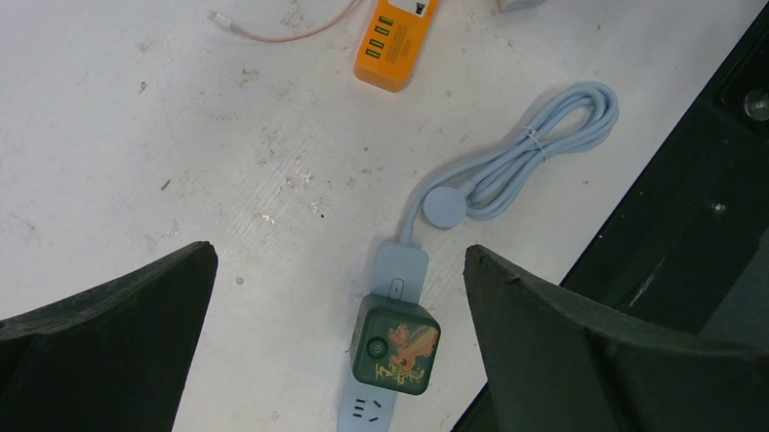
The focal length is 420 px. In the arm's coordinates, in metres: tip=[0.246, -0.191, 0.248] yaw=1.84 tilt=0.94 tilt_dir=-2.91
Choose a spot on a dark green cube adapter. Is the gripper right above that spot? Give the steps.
Dark green cube adapter: pixel (396, 334)
Spot straight below the gripper: (335, 234)
Gap right in the picture ~ 0.044 m
Gap up in the picture ~ -0.070 m
Picture right, in the arm's axes = (cos(yaw), sin(yaw)) = (cos(1.84), sin(1.84)) = (-0.266, 0.964)
Picture up, in the arm's axes = (-sin(yaw), cos(yaw)) = (-0.964, -0.266)
Move = gap right * picture right + gap up * picture up = 0.044 * (-0.266, 0.964) + (-0.070) * (-0.964, -0.266) = (0.056, 0.061) m
Goal = tip + move = (0.246, -0.191) + (0.056, 0.061) = (0.302, -0.130) m
Distance to move = sqrt(0.056**2 + 0.061**2) = 0.083 m
Lined up (within 0.02 m)? 0.083 >= 0.02, so no
